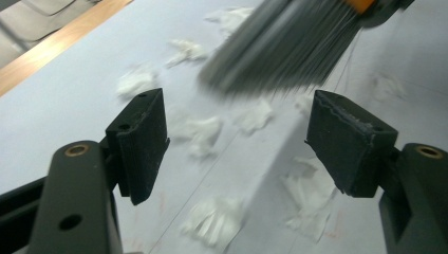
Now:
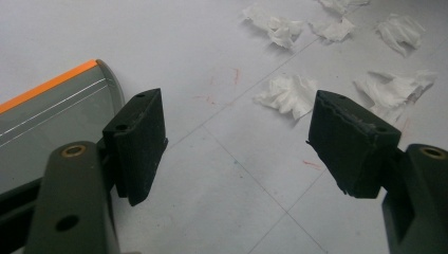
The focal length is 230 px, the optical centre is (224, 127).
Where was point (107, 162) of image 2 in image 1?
on the gripper
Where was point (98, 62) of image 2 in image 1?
hidden
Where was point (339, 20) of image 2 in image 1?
[258, 101]
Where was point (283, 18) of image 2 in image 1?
[201, 116]
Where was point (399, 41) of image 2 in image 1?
hidden
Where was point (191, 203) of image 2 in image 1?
out of view
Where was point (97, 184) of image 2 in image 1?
on the gripper
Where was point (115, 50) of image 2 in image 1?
hidden
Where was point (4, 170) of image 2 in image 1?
out of view
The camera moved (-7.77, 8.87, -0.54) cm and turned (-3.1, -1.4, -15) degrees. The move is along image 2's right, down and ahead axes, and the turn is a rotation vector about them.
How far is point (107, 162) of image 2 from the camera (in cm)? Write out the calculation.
Same point in image 1: it moves with the camera, so can't triangulate
Depth ≈ 7.6 cm
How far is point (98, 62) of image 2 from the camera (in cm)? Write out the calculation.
Same point in image 1: hidden, so can't triangulate
Depth ≈ 21.2 cm
